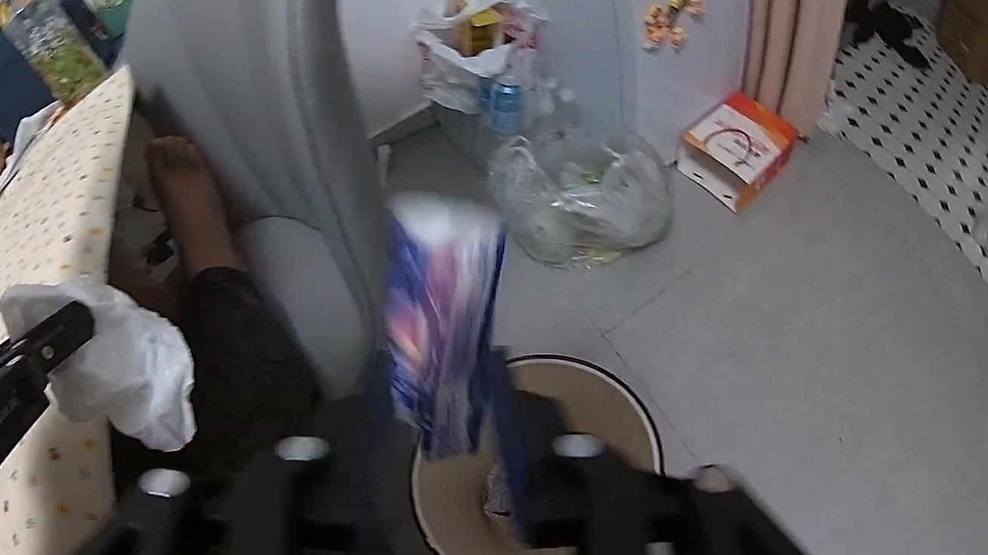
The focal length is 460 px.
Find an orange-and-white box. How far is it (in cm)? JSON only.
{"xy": [741, 144], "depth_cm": 87.9}
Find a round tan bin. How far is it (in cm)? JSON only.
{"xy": [616, 404], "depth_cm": 42.1}
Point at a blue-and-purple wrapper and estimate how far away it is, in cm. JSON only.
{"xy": [445, 321], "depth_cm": 11.7}
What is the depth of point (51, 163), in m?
0.395
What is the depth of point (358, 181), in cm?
35.4
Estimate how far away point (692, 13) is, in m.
0.725
